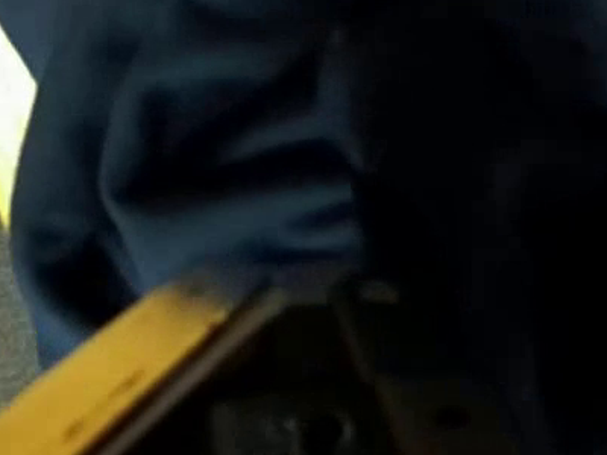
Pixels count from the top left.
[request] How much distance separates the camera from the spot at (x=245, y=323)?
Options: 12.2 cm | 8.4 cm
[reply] 12.2 cm
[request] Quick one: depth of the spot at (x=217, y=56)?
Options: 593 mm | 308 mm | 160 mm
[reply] 160 mm
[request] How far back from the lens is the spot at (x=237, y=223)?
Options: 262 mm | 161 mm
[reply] 161 mm
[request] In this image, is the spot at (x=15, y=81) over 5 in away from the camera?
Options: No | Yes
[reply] Yes
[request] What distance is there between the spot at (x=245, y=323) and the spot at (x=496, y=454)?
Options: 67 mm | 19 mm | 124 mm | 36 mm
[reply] 36 mm
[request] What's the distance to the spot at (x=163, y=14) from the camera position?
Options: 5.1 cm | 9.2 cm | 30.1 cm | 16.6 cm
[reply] 16.6 cm
